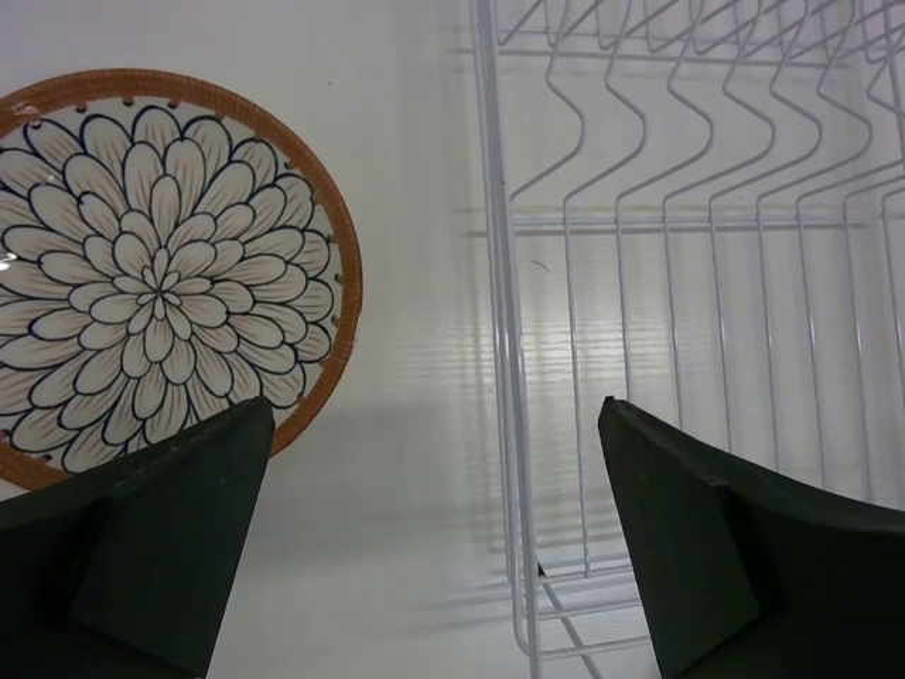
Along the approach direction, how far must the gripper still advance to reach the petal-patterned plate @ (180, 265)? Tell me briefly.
The petal-patterned plate is 13.2 centimeters ahead.

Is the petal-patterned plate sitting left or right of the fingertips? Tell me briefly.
The answer is left.

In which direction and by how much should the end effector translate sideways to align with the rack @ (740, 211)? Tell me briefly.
From here, 18.7 centimeters right.

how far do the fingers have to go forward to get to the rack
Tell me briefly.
Roughly 20.2 centimeters ahead of the tips.

